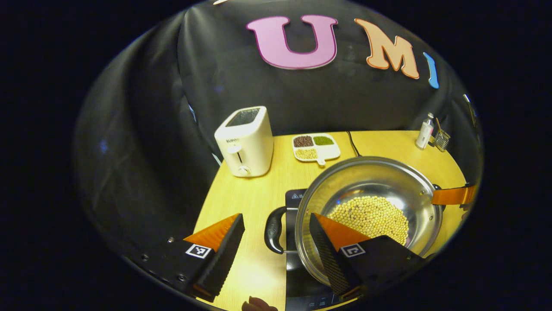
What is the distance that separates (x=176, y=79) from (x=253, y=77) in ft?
1.073

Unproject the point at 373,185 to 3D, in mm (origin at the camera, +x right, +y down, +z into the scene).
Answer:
(188, 60, 213)

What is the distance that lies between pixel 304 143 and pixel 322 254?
0.414m

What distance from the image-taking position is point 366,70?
1.039 ft

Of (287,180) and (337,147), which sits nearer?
(287,180)

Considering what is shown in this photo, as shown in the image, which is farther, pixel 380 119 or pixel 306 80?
pixel 380 119

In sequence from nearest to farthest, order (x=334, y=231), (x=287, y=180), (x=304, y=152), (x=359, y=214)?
(x=334, y=231) → (x=359, y=214) → (x=287, y=180) → (x=304, y=152)

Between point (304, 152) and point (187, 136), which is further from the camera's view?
point (187, 136)

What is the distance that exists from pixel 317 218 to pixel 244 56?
0.532 meters

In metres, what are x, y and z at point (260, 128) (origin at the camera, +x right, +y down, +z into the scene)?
(-0.038, -0.078, 0.315)

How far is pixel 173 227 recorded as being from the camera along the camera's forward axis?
1.140ft

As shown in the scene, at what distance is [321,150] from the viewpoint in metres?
0.429

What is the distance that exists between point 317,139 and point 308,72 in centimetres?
27.7

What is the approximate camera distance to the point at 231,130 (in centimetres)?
31.2

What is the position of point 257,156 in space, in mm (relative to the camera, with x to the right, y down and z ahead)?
(-46, -5, 338)

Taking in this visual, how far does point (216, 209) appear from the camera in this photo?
0.309 m

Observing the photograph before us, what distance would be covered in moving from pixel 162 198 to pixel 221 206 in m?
0.267

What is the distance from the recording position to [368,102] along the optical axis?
42.5 centimetres

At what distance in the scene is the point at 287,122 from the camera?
543 mm

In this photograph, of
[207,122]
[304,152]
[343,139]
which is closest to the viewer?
[304,152]

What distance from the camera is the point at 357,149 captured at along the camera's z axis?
42.6 cm

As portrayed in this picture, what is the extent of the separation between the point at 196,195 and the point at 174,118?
38.6cm

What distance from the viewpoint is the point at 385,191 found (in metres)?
0.200
